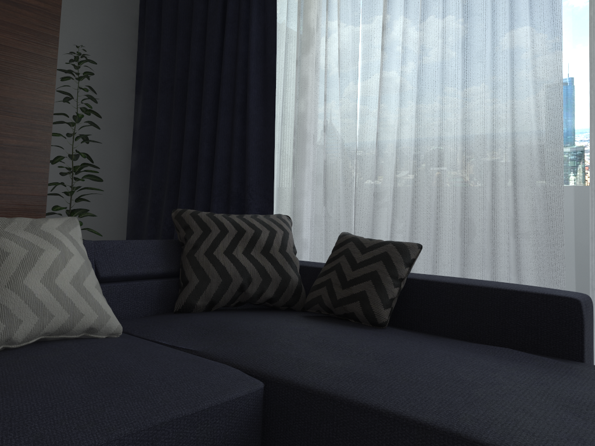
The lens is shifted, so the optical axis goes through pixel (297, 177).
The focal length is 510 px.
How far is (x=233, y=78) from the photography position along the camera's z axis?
3663 millimetres

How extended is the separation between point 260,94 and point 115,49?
1.55 meters

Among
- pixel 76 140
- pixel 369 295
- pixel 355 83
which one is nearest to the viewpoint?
pixel 369 295

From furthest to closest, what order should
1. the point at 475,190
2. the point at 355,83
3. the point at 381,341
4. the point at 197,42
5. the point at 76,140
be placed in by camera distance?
the point at 197,42 → the point at 76,140 → the point at 355,83 → the point at 475,190 → the point at 381,341

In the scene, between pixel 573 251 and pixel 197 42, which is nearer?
pixel 573 251

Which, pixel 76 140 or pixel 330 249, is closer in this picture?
pixel 330 249

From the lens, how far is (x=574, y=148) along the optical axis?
241 centimetres

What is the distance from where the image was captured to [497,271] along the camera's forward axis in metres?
2.46

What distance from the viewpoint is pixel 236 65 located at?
143 inches

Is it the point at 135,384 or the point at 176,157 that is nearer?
the point at 135,384

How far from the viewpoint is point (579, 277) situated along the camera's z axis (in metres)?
2.35

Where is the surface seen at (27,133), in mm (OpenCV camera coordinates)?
(-1420, -231, 2695)

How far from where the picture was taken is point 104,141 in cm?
417

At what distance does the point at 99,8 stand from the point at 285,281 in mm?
3077

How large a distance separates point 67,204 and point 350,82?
92.9 inches

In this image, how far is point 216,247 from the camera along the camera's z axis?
2216mm

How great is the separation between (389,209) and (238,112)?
1315mm

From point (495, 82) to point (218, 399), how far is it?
6.67 feet

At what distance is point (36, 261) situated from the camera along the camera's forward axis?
1.55 m

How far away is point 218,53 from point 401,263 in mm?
2374

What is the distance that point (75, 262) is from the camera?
167 centimetres

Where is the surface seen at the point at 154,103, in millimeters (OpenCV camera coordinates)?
(-1189, -616, 4260)

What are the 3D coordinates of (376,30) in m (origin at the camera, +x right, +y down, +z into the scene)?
(0.47, -0.87, 3.03)
